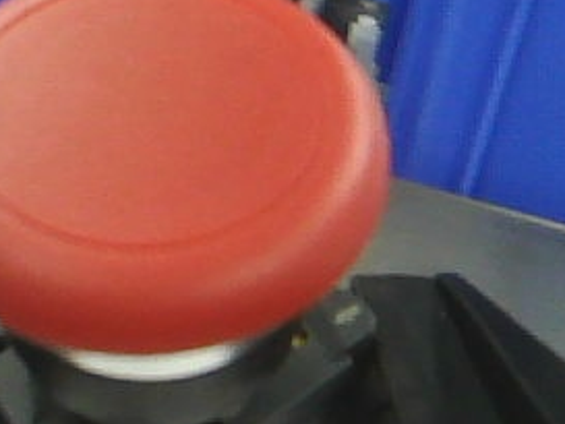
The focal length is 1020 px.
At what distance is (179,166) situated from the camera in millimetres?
79

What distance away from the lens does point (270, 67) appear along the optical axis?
8.5 cm

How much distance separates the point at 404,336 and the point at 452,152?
363 millimetres

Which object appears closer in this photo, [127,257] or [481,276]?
[127,257]

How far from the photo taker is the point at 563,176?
0.464 m

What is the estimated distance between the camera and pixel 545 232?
1.516ft

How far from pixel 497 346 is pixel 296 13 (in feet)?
0.125

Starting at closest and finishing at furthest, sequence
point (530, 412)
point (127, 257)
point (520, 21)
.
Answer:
point (127, 257) → point (530, 412) → point (520, 21)

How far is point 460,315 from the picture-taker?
0.366 ft

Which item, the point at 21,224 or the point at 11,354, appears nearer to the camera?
the point at 21,224

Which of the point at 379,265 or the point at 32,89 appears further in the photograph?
the point at 379,265

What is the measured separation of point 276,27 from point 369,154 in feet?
0.046

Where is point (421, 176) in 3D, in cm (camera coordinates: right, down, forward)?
(6.2, -1.6, 47.3)

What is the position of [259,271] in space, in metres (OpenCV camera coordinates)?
(-0.002, 0.004, 0.077)

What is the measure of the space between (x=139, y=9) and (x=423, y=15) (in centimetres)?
39.9

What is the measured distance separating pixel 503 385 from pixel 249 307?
0.034 m

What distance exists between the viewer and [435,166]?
18.51 inches

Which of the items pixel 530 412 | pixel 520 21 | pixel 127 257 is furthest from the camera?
pixel 520 21

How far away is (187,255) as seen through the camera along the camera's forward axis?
0.075 meters

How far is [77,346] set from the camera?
0.077 metres

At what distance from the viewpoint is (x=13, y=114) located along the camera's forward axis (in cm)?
8.0

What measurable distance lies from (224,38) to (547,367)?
43 millimetres

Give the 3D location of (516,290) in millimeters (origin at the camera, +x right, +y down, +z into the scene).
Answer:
(101, 33, 471)
